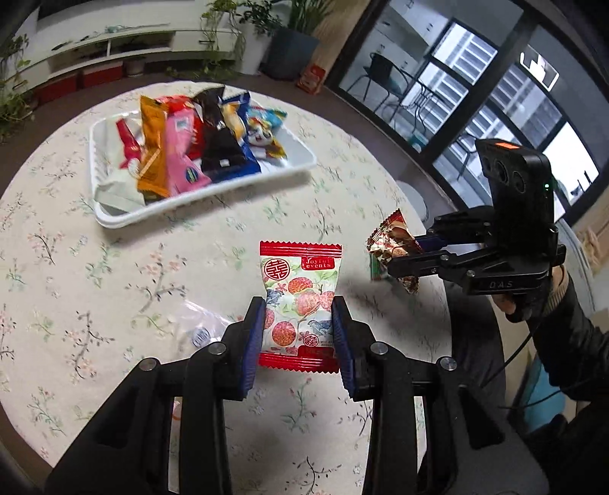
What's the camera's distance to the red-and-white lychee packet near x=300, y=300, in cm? roughly 11.9 centimetres
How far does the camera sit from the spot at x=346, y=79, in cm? roughly 210.7 centimetres
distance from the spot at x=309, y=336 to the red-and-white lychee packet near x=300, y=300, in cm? roughly 1.9 centimetres
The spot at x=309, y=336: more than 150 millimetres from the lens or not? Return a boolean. false
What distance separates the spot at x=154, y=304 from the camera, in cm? roughly 17.0 centimetres
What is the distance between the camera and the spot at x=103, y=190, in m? roughly 0.160 metres
